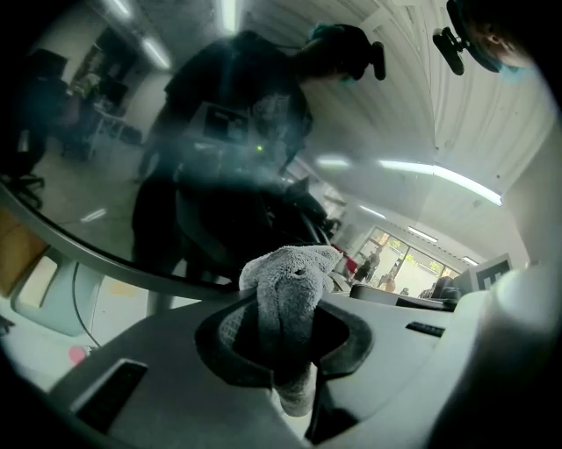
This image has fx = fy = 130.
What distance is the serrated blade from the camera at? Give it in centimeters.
No serrated blade in view
distance camera the grey fluffy cloth
Give it in centimeters.
8 centimetres
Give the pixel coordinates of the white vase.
Not in this picture
